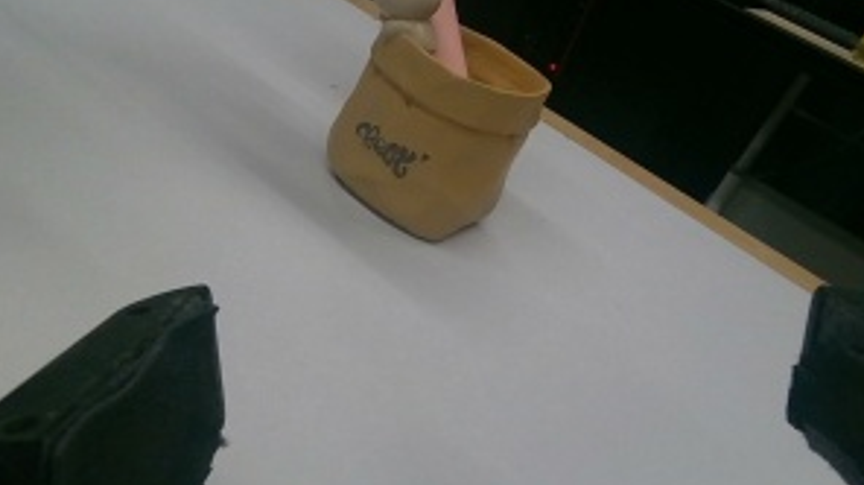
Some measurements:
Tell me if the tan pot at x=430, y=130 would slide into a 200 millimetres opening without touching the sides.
Yes
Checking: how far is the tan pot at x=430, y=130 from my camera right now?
Around 259 millimetres
